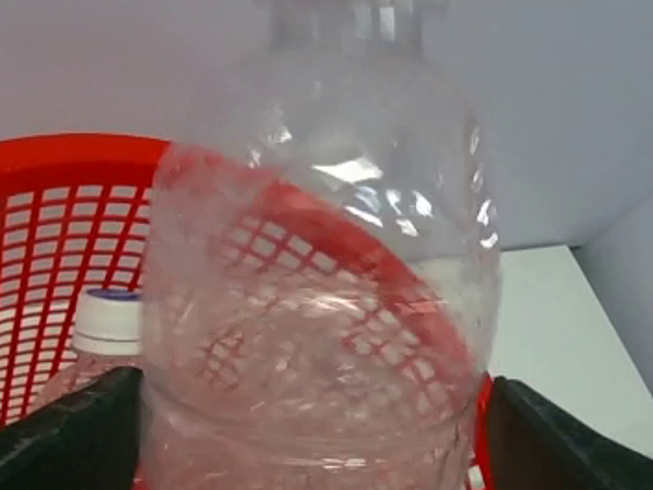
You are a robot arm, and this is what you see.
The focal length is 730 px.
Query: Give the depth of the point at [598, 26] relative to the camera. (in mm)
Result: 411 mm
Query: distance the point at [598, 26] and the point at [171, 67]
(in mm)
Result: 242 mm
Query: Range to the point at [385, 465]? (in mm)
Result: 142 mm
